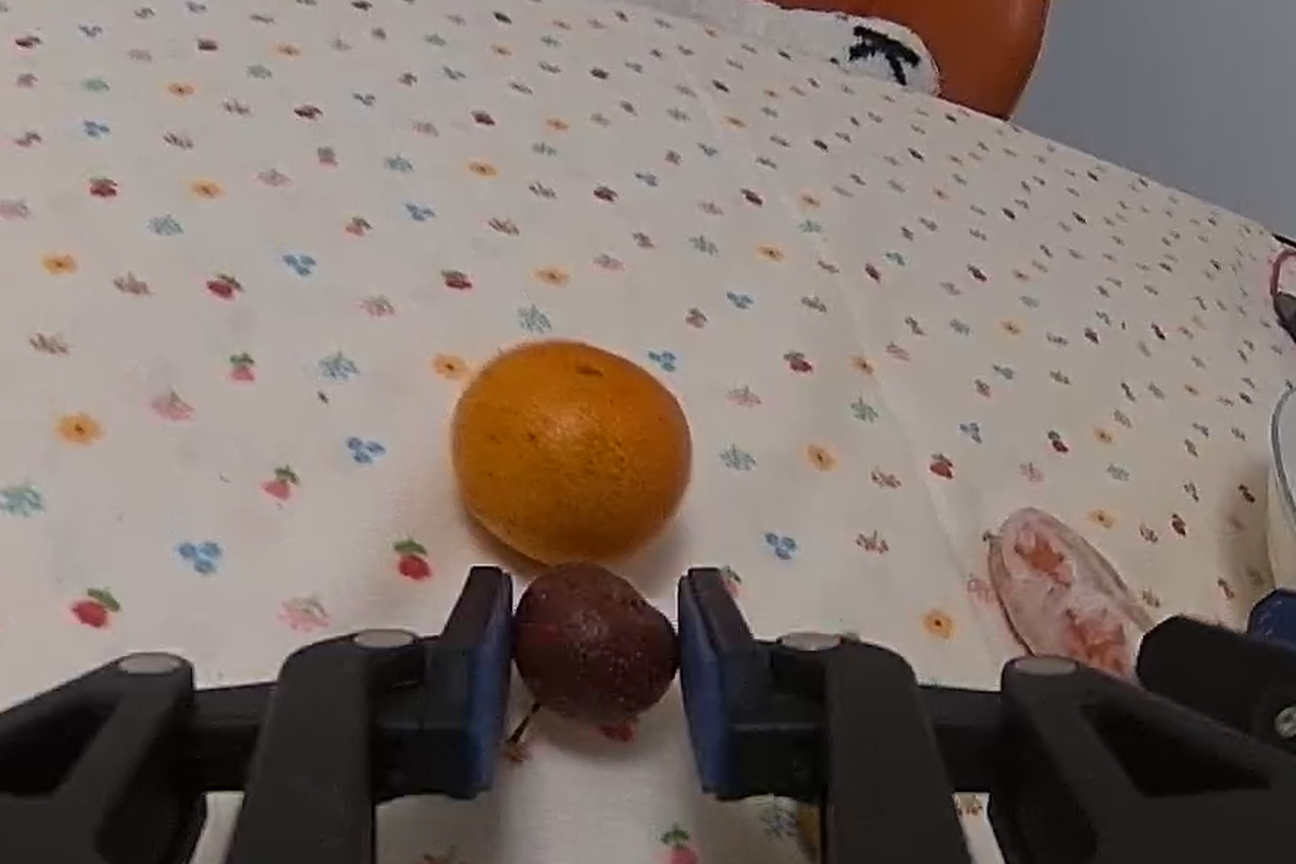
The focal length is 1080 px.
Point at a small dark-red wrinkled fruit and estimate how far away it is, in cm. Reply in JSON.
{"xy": [593, 646], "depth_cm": 14.5}
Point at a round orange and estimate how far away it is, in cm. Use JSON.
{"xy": [572, 452], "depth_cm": 17.9}
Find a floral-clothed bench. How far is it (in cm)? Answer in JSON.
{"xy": [64, 271], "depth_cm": 21.1}
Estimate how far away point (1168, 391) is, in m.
0.350
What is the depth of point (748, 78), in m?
0.432
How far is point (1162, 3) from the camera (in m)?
1.305
